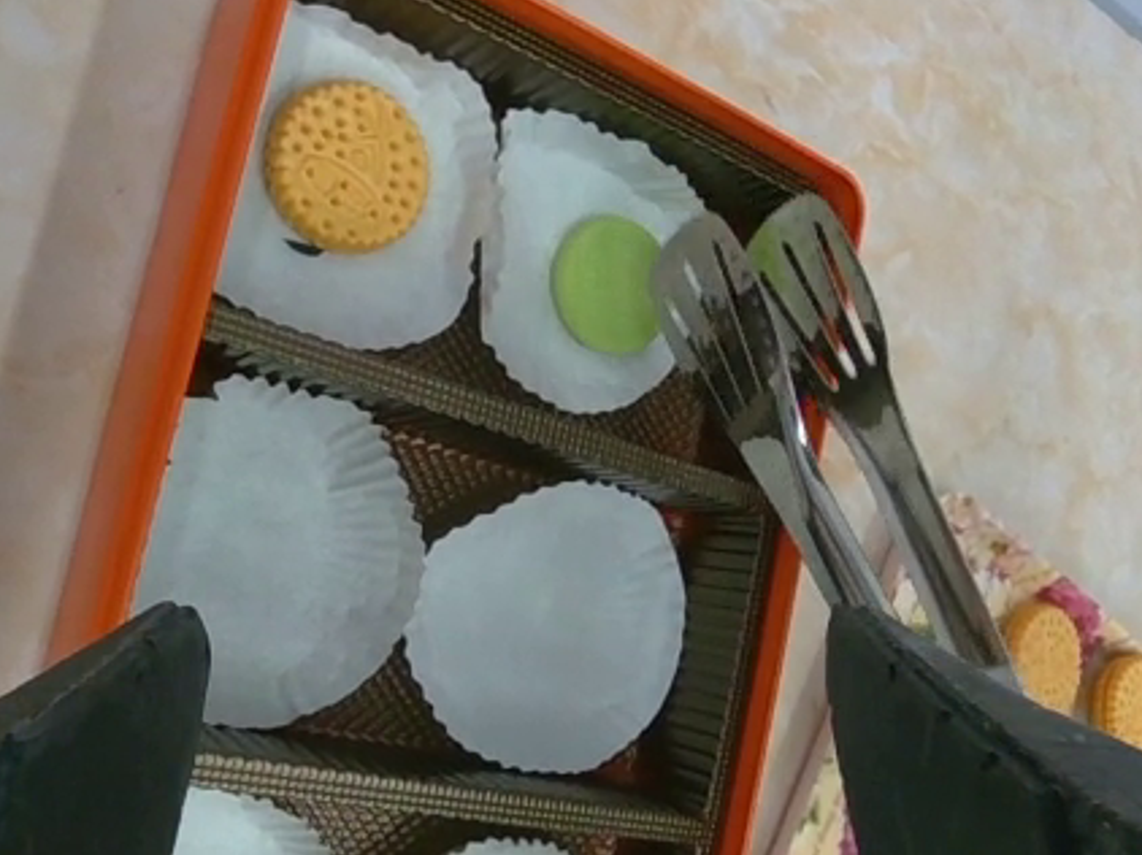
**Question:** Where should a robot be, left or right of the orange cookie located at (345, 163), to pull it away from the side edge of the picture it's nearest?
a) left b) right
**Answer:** b) right

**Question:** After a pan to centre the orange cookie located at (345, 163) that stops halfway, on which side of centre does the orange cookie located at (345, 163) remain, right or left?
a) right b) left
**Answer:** b) left

